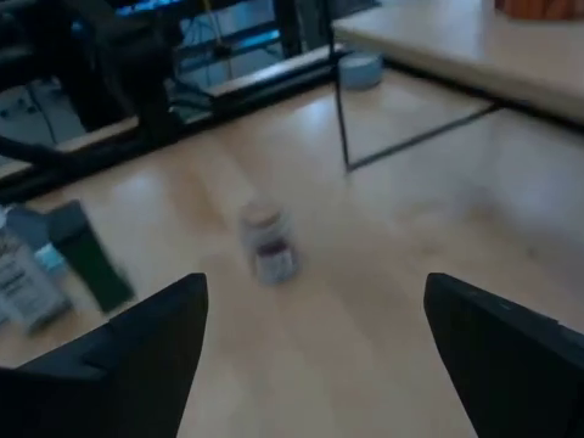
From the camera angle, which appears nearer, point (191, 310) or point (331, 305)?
point (191, 310)

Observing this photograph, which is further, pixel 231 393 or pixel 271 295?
pixel 271 295

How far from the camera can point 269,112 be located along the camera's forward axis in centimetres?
59.7

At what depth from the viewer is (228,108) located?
1.946 feet

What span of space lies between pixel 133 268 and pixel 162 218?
0.249 feet

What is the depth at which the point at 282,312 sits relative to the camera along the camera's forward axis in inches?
11.57

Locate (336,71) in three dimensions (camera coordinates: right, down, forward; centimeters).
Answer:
(4.1, -13.8, 37.0)

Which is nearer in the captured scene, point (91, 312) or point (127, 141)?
point (91, 312)

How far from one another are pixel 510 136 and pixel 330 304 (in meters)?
0.275

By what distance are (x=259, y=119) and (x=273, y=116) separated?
2.1cm

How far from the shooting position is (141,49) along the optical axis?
0.496m

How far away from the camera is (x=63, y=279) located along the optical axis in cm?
37.7

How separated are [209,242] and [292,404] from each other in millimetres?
183

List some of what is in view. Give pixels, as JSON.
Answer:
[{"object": "small clear jar", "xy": [268, 241]}]

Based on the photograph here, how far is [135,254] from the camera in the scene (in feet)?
1.270

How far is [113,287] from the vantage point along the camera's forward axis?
1.055 feet

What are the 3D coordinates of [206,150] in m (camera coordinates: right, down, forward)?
(-0.119, -0.095, 0.539)

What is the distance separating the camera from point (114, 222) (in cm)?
44.2
